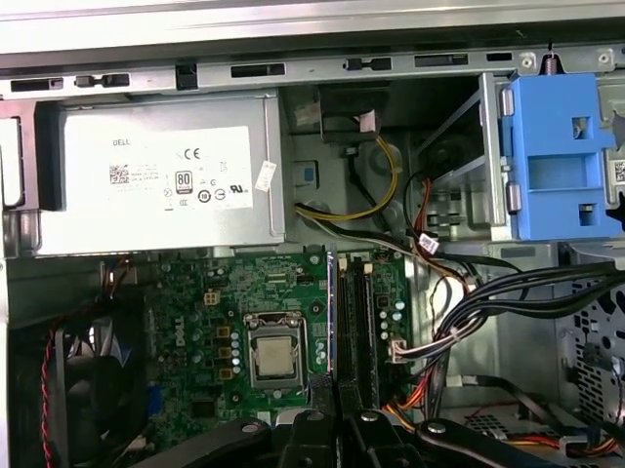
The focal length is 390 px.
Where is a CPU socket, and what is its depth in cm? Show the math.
Pixel: (276, 333)
Opposite edges: (274, 312), (278, 389)
Size in pixels = √((278 − 274)² + (389 − 312)²) = 77 px
Actual size ≈ 6.6 cm
Depth = focal length × actual size / size in pixels = 390 × 6.6 / 77 = 33.4 cm
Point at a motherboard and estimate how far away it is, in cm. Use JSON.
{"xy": [237, 331], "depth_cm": 33.8}
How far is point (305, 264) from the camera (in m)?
0.341
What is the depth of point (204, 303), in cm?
34.0
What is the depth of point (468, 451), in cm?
8.9
